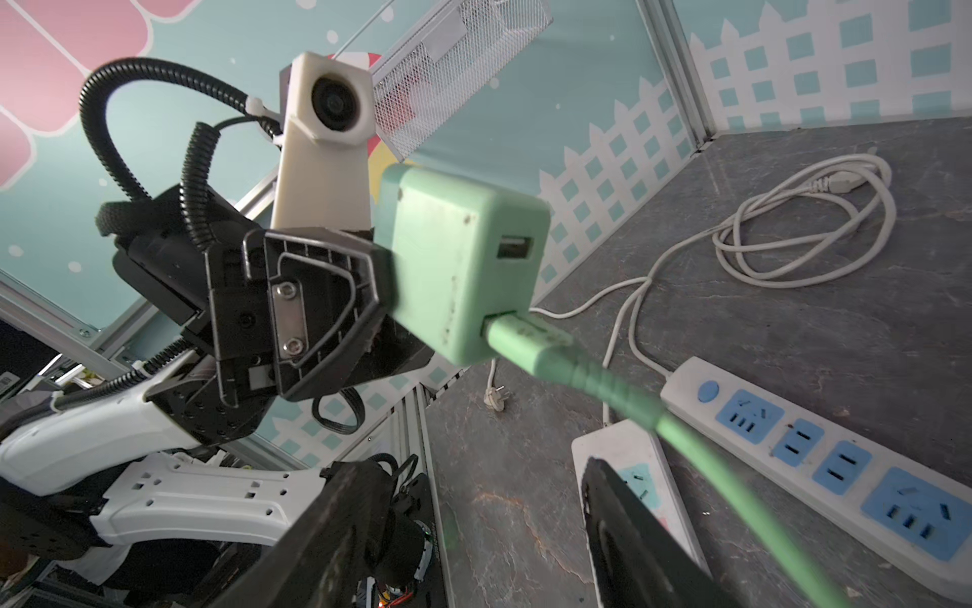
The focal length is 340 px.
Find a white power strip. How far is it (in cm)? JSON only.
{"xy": [710, 400], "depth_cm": 29.5}
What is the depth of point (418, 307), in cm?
8.8
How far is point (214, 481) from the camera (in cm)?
32.9
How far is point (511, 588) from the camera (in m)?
0.325
